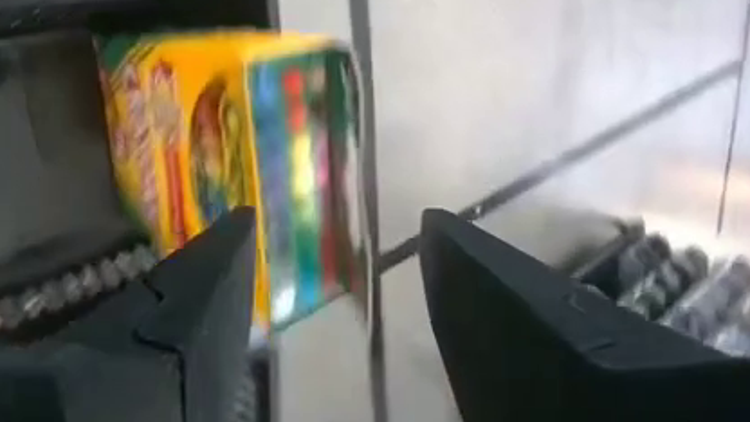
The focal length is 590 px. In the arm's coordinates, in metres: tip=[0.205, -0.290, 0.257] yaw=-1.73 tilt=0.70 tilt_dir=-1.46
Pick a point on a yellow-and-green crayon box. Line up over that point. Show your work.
Yellow-and-green crayon box: at (237, 170)
Going straight down, the gripper lands at: (152, 152)
Offset right in the image: about 0.005 m
Offset up in the image: about 0.002 m
Image right, in the arm's axes = (cos(yaw), sin(yaw)) = (cos(-1.73), sin(-1.73)) = (-0.159, -0.987)
Image up, in the arm's axes = (-sin(yaw), cos(yaw)) = (0.987, -0.159)
Move = offset right * image right + offset up * image up = 0.005 * (-0.159, -0.987) + 0.002 * (0.987, -0.159) = (0.001, -0.005) m
Target = tip + move = (0.205, -0.290) + (0.001, -0.005) = (0.206, -0.295) m
Length of the move = sqrt(0.001^2 + (-0.005)^2) = 0.005 m
Lined up before moving (within 0.02 m)? 0.005 < 0.02, so yes
